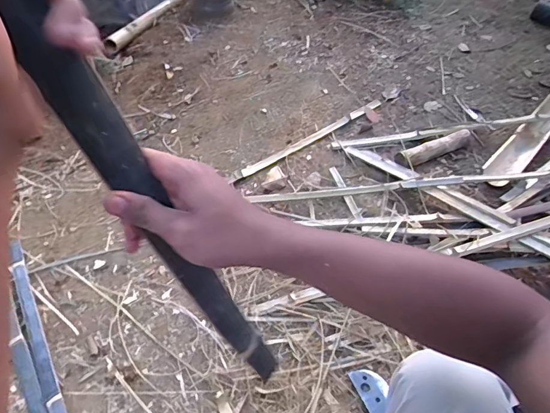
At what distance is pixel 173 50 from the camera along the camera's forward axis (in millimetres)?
2084

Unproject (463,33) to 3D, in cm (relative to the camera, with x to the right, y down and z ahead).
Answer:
(99.2, -90.7, 222.5)

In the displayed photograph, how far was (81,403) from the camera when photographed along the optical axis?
889 mm

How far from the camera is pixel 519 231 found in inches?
40.95

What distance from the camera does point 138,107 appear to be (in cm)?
176.0

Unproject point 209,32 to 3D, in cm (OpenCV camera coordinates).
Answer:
(-33.7, -89.1, 221.6)

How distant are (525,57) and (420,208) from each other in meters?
1.223

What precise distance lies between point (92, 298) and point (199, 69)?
1231 millimetres

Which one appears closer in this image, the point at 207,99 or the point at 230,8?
the point at 207,99

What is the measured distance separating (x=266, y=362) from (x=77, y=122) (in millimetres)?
400

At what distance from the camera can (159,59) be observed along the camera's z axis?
2.026 metres

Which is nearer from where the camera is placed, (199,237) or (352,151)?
(199,237)

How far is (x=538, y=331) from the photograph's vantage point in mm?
313

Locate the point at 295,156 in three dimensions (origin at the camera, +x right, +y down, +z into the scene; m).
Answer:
(0.071, -0.173, 1.479)

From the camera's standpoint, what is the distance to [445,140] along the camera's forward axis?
144.8 centimetres

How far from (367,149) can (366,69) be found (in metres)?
0.658

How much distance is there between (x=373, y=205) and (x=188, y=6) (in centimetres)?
178.7

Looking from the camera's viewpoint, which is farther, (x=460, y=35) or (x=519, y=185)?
(x=460, y=35)

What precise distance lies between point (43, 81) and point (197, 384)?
0.782 metres

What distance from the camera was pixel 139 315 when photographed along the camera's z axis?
1036 millimetres

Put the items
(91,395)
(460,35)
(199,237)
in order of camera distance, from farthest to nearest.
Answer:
(460,35) > (91,395) > (199,237)

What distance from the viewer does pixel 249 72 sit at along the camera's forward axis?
6.320 ft

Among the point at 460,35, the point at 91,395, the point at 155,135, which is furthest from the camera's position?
the point at 460,35
